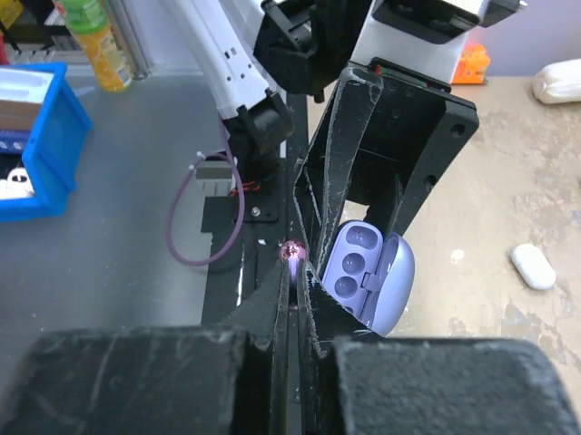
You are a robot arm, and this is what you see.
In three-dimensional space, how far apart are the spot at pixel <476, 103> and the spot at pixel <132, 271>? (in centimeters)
Estimated: 68.2cm.
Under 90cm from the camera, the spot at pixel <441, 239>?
yep
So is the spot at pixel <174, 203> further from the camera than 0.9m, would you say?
nope
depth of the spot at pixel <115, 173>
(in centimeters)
It's about 59.4cm away.
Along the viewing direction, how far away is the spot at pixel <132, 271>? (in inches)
I'd say 19.8in.
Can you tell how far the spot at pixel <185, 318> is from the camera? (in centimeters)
It's about 46.8cm away.
